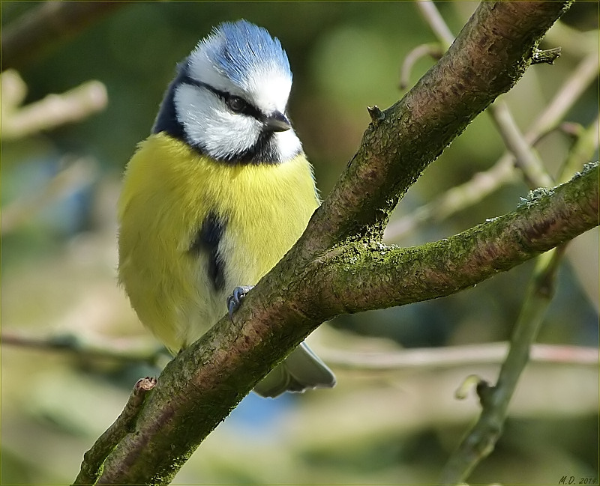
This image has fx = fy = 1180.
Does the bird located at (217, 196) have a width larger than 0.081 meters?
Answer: No.
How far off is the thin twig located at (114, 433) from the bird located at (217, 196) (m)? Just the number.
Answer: 0.087
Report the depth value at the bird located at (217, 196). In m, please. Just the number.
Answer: 0.324
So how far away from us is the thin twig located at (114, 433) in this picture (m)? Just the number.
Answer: 0.259
